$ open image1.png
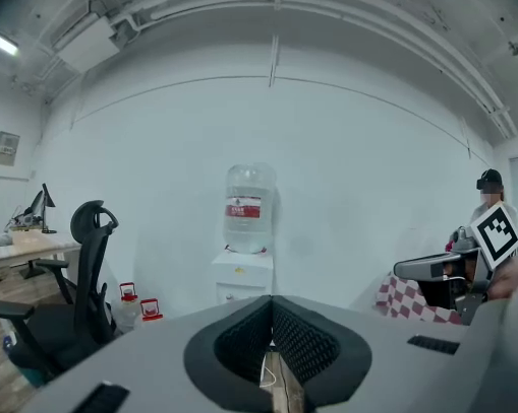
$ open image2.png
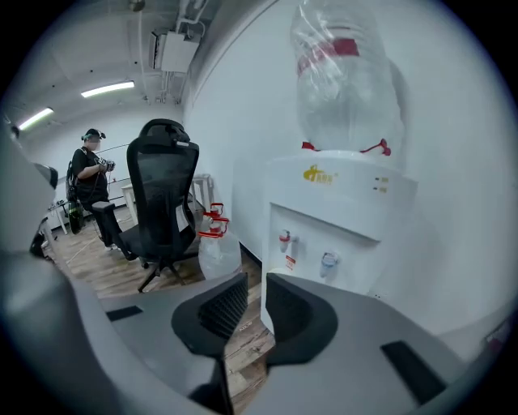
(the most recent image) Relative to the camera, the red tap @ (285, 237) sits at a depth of 25.2 cm.
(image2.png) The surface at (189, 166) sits 67.5 cm from the camera.
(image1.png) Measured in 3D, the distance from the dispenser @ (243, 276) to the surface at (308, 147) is 80.6 cm.
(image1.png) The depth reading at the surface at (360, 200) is 86.4 cm.
